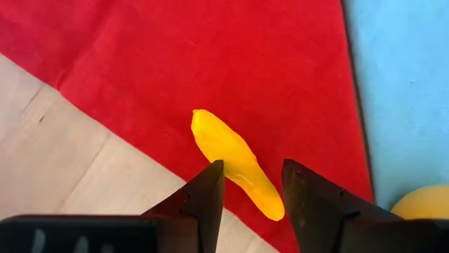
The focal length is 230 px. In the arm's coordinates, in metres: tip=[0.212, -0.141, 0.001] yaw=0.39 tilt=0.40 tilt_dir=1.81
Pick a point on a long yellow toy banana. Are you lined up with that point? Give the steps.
Long yellow toy banana: at (235, 161)
Going straight down, the gripper lands at: (247, 169)
Gap right in the image ~ -0.006 m
Gap up in the image ~ 0.005 m
Image right, in the arm's axes = (cos(yaw), sin(yaw)) = (cos(0.39), sin(0.39)) = (0.925, 0.380)
Image up, in the arm's axes = (-sin(yaw), cos(yaw)) = (-0.380, 0.925)
Move = gap right * image right + gap up * image up = -0.006 * (0.925, 0.380) + 0.005 * (-0.380, 0.925) = (-0.007, 0.002) m
New position = tip + move = (0.212, -0.141) + (-0.007, 0.002) = (0.205, -0.139) m
Length of the move = sqrt((-0.007)**2 + 0.002**2) = 0.007 m
Lined up (within 0.02 m)? 0.007 < 0.02, so yes
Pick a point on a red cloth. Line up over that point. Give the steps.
Red cloth: at (210, 63)
Going straight down, the gripper lands at: (247, 169)
Gap right in the image ~ -0.018 m
Gap up in the image ~ 0.054 m
Image right, in the arm's axes = (cos(yaw), sin(yaw)) = (cos(0.39), sin(0.39)) = (0.925, 0.380)
Image up, in the arm's axes = (-sin(yaw), cos(yaw)) = (-0.380, 0.925)
Move = gap right * image right + gap up * image up = -0.018 * (0.925, 0.380) + 0.054 * (-0.380, 0.925) = (-0.037, 0.043) m
New position = tip + move = (0.212, -0.141) + (-0.037, 0.043) = (0.175, -0.098) m
Length of the move = sqrt((-0.037)**2 + 0.043**2) = 0.057 m
Lined up before moving (within 0.02 m)? 0.057 >= 0.02, so no
